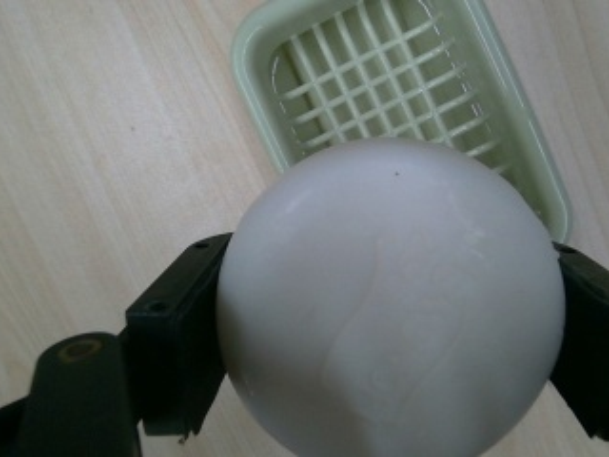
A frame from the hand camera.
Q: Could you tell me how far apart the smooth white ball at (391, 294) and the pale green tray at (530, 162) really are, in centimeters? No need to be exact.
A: ~10 cm
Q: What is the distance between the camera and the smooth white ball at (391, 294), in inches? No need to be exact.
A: ~3 in
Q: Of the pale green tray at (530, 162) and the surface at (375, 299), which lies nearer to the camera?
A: the surface at (375, 299)
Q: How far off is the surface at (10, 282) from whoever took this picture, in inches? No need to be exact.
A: ~8 in
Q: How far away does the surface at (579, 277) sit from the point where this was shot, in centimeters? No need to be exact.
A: ~7 cm
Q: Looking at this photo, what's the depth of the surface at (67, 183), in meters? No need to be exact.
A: ~0.19 m
